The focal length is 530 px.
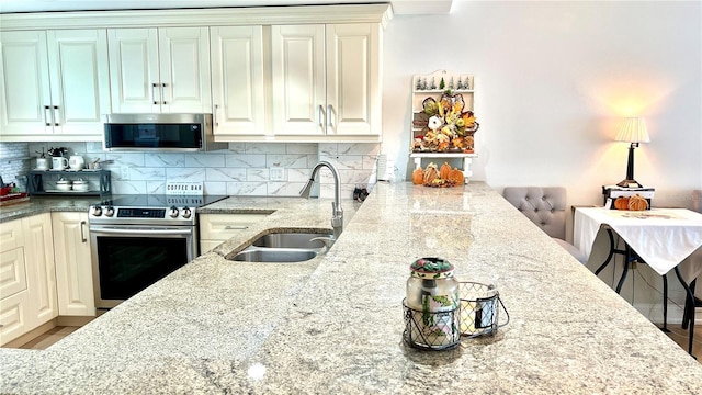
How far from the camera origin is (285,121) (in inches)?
143

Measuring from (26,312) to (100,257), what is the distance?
560 mm

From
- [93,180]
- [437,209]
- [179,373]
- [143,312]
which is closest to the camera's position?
[179,373]

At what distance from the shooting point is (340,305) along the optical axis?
120 cm

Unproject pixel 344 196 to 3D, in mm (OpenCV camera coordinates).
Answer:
(-45, -4, 3957)

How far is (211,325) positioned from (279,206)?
2.14 m

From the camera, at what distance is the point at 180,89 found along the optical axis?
12.1ft

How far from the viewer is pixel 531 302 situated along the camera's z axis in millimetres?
1201

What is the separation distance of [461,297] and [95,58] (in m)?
3.51

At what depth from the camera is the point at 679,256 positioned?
3.14 metres

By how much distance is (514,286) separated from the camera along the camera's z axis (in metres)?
1.32

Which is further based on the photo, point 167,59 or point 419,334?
point 167,59

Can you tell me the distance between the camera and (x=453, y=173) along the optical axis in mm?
3518

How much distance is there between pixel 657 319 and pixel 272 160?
3054 millimetres

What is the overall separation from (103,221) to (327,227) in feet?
5.50

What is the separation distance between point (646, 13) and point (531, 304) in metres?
3.31

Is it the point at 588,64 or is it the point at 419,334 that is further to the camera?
the point at 588,64

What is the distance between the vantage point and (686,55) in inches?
144

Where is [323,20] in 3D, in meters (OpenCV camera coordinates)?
(-0.18, -1.17, 3.50)

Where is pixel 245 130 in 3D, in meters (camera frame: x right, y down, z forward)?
(-0.73, -0.47, 3.67)

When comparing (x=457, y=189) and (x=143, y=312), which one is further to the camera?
(x=457, y=189)

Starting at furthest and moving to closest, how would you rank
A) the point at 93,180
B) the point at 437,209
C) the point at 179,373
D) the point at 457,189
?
the point at 93,180, the point at 457,189, the point at 437,209, the point at 179,373

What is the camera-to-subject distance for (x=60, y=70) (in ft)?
12.4
